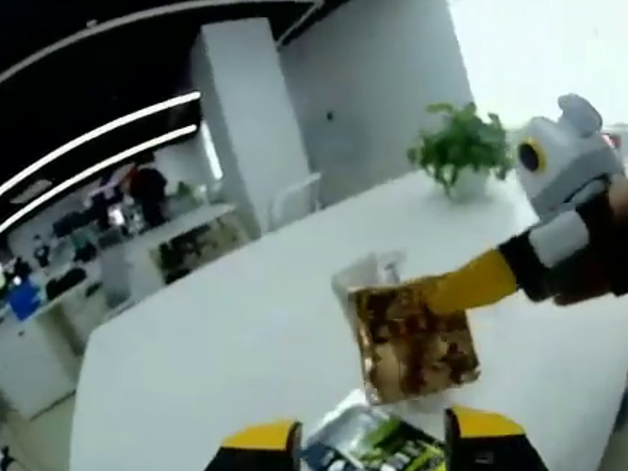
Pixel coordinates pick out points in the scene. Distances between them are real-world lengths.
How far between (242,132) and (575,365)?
9.735 ft

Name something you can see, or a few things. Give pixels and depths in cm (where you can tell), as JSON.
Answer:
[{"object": "gold pouch", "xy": [412, 341], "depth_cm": 14.6}, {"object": "green sachet", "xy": [376, 463], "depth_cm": 25.1}, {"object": "white worktop", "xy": [224, 347], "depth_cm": 56.3}, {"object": "large window", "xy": [572, 12]}]

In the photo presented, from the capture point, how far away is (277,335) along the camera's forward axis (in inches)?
21.52

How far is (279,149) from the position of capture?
3034 millimetres

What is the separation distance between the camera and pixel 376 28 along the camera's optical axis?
2.484m

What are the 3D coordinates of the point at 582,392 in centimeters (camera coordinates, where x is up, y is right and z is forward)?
(-17.5, 30.4, 21.8)

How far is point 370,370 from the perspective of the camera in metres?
0.141

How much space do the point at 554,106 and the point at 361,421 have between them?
94.07 inches

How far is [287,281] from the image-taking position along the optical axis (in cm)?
75.8

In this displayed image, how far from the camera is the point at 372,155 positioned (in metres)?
3.208

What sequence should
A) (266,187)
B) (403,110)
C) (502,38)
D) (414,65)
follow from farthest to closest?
(266,187) > (403,110) > (414,65) > (502,38)

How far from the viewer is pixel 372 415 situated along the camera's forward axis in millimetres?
316

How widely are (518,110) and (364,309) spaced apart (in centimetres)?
246.5

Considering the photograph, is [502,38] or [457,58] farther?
[457,58]

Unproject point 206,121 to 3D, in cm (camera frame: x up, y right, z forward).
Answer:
(124.3, -118.2, 304.0)

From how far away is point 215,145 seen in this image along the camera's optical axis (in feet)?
10.141

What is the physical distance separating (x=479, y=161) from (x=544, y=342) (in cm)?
69.7
